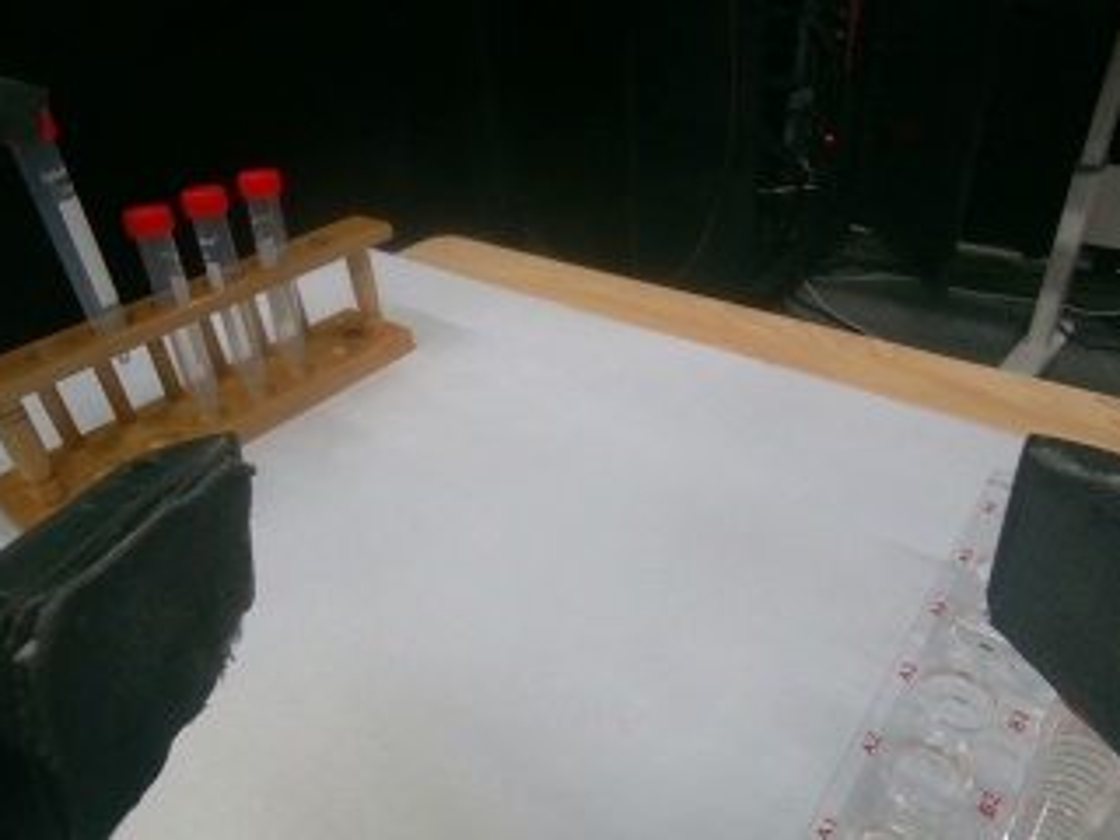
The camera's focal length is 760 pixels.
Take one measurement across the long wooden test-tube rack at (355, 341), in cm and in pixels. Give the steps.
Actual span ≈ 21.6 cm
Edge pixels: (3, 445), (377, 296)
Span in the image = √((377 − 3)² + (445 − 296)²) = 403 px
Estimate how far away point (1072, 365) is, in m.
1.50
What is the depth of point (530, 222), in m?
1.75
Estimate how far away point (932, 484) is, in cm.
34.2
